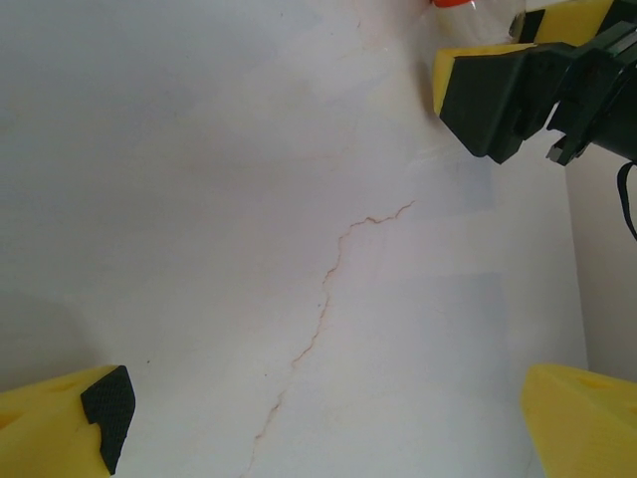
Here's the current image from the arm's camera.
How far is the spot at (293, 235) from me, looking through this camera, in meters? 0.15 meters
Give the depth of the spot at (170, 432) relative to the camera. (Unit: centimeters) 11 centimeters
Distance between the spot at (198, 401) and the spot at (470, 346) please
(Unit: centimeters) 20 centimeters
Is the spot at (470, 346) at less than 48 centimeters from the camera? yes
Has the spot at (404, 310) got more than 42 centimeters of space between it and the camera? no
